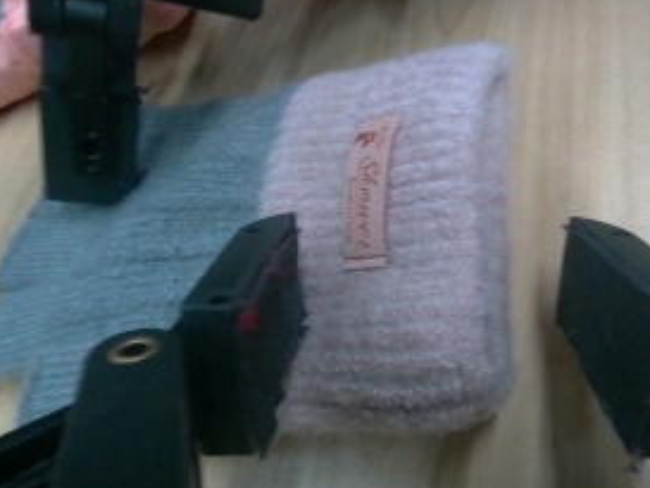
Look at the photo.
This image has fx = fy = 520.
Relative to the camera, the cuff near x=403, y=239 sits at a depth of 0.097m.
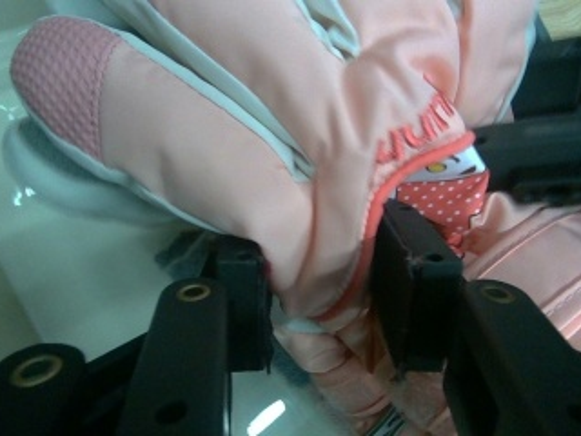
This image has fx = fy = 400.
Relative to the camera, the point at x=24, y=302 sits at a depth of 0.141m.
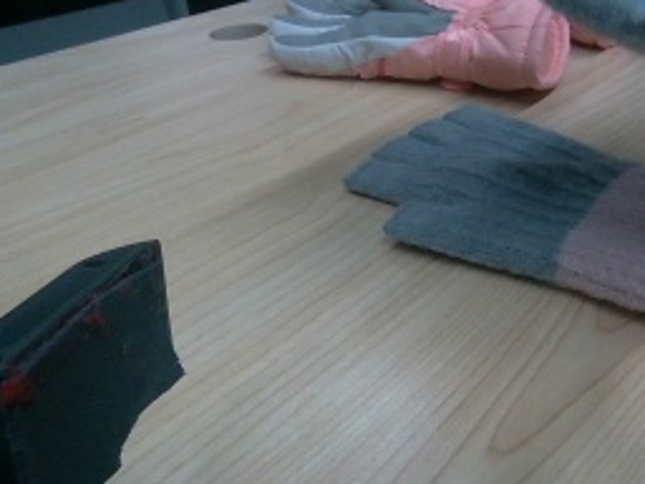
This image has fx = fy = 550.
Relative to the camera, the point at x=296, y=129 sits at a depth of 0.308m.
